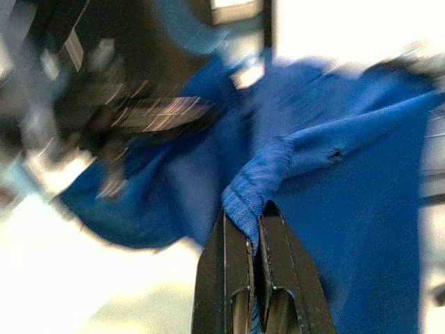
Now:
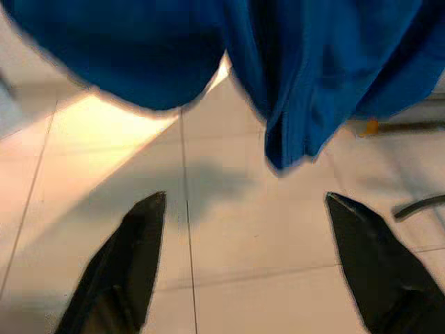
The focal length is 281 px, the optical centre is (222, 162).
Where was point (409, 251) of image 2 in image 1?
on the gripper
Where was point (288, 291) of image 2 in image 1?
out of view
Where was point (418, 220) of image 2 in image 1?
out of view
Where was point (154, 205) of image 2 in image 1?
on the gripper
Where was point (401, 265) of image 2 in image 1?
on the gripper
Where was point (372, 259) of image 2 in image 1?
on the gripper
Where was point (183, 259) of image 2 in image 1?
out of view
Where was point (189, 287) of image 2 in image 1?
out of view
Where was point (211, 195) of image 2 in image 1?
hidden
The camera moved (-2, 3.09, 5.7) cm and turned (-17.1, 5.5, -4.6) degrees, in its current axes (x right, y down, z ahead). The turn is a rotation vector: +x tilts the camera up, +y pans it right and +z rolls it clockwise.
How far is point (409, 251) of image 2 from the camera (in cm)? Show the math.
Same point in image 1: it moves with the camera, so can't triangulate
Estimated depth ≈ 7.8 cm
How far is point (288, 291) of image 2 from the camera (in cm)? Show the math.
Same point in image 1: out of view, so can't triangulate
Estimated depth ≈ 77.9 cm
